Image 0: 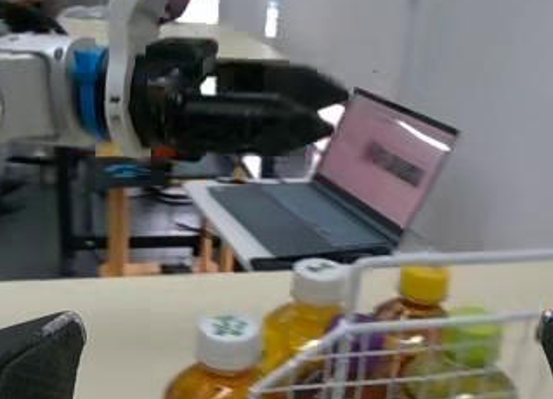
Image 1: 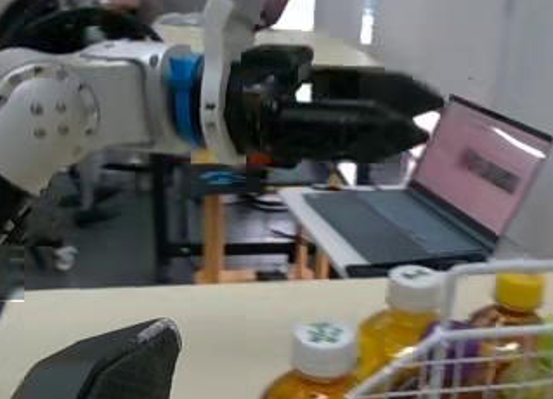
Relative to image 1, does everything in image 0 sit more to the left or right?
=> left
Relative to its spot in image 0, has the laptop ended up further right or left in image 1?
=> right
